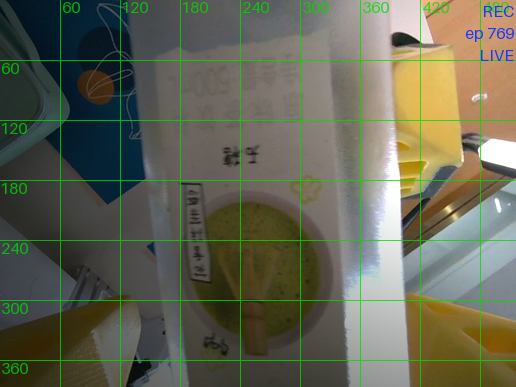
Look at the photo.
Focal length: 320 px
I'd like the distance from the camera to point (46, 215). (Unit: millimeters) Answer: 619
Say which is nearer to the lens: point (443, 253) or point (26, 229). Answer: point (26, 229)
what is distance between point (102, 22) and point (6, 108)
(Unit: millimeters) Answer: 231
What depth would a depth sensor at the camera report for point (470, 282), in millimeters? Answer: 2141
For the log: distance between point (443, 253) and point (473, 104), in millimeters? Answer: 1553
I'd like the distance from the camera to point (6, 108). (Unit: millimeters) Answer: 421
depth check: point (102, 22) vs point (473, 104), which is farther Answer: point (473, 104)
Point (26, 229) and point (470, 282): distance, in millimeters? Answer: 2495
